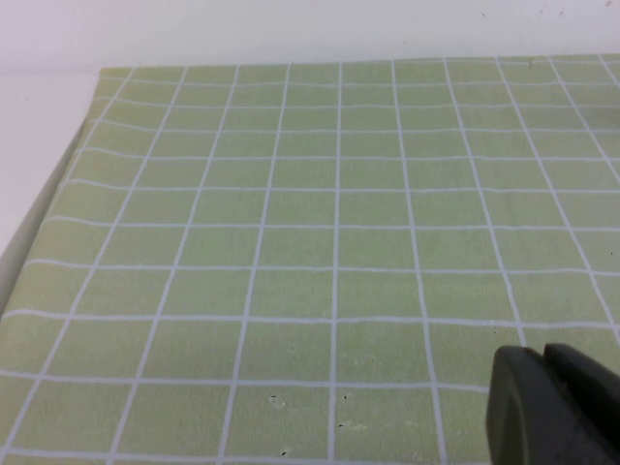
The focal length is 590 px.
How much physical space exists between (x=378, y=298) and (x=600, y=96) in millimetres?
356

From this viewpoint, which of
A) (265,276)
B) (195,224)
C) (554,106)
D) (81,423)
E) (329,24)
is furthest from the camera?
(329,24)

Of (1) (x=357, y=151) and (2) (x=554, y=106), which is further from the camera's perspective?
(2) (x=554, y=106)

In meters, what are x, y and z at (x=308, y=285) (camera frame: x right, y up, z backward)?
(0.001, -0.027, -0.392)

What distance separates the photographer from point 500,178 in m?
0.478

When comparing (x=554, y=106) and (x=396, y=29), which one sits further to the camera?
(x=396, y=29)

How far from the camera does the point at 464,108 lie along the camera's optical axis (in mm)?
562

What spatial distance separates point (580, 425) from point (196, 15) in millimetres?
620

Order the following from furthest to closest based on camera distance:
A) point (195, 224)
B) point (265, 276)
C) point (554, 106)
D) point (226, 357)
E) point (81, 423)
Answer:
point (554, 106), point (195, 224), point (265, 276), point (226, 357), point (81, 423)

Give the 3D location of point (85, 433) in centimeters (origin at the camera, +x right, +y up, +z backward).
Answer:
(-11.7, -10.0, -31.4)

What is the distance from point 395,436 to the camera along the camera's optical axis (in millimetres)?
308

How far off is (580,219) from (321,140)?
222 millimetres

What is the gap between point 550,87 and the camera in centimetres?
58.9

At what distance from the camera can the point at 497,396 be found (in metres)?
0.108

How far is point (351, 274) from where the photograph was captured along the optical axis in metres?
0.398

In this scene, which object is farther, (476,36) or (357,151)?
(476,36)

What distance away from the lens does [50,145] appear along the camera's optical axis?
533 mm

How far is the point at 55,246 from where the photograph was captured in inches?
16.80

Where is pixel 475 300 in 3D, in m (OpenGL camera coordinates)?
(0.108, -0.035, -0.378)

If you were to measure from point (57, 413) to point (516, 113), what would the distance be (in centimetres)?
45.8

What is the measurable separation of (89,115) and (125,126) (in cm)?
4.5

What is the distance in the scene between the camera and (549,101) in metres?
0.569

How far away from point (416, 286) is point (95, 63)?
0.466 meters
